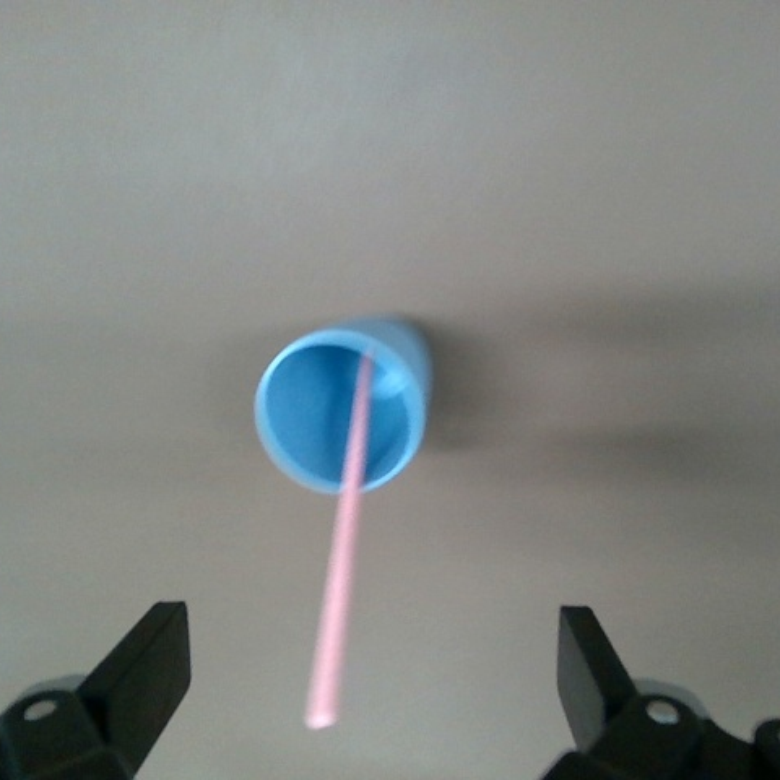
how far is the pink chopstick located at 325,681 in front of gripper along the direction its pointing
About 9.0 centimeters

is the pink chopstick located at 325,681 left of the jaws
Yes

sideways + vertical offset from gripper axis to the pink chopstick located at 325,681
2.8 centimeters to the left; 7.2 centimeters down

